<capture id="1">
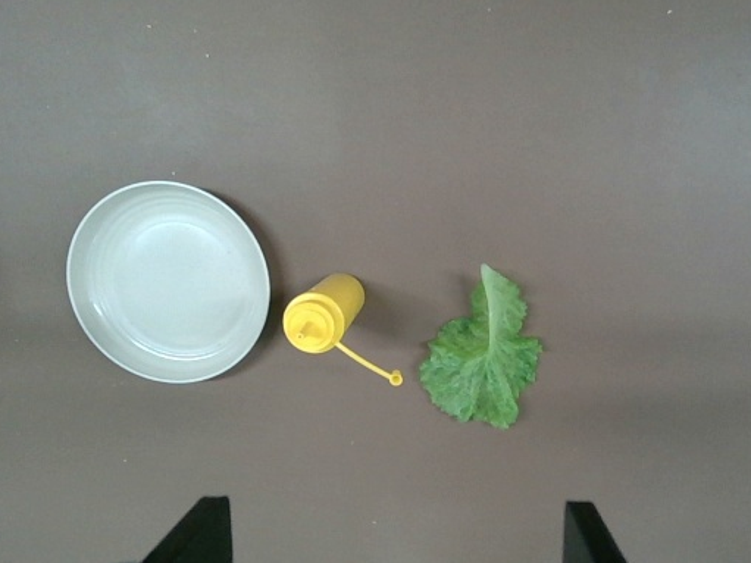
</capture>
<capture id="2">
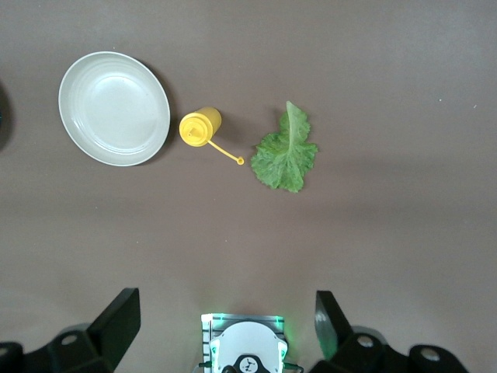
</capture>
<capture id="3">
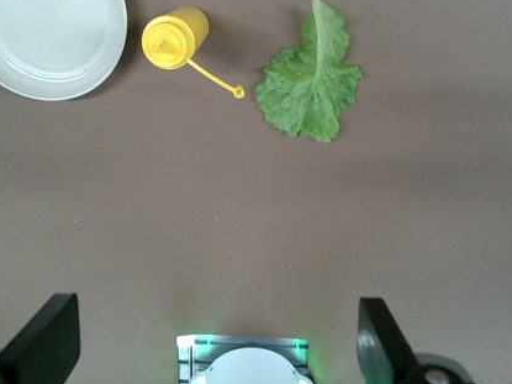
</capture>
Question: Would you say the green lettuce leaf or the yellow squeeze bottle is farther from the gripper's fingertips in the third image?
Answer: green lettuce leaf

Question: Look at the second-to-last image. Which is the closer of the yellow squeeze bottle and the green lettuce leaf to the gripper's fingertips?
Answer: yellow squeeze bottle

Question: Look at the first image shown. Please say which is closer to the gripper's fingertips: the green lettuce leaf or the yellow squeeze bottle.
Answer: yellow squeeze bottle

